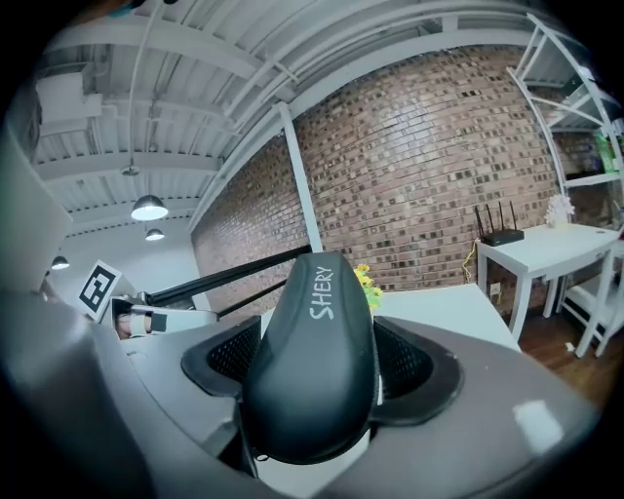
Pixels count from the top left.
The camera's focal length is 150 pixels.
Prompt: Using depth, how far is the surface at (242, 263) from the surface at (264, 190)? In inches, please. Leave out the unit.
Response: 53.4

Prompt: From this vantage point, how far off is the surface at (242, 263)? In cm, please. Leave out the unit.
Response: 240.6

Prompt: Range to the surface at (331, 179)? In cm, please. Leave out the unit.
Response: 122.6

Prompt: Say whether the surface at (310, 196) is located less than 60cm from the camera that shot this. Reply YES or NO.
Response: NO

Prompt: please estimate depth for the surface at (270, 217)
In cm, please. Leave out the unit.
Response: 176.6

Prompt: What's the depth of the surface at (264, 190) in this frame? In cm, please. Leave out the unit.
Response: 175.1

